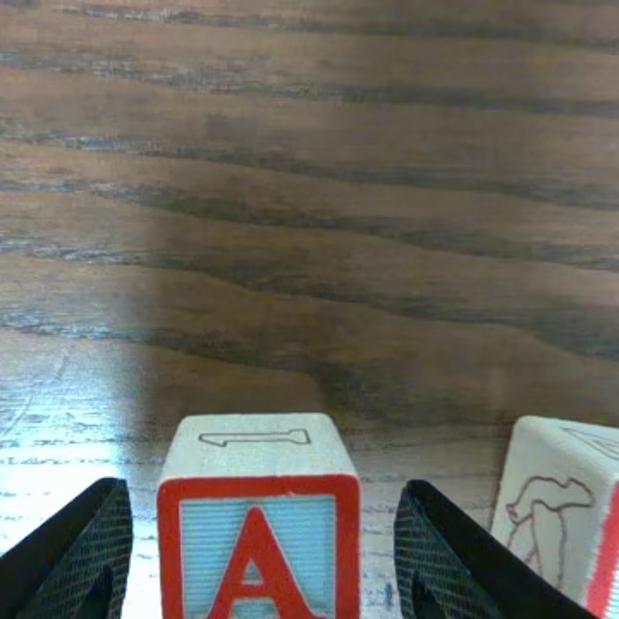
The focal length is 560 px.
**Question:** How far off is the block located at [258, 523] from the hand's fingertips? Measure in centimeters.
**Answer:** 1.6

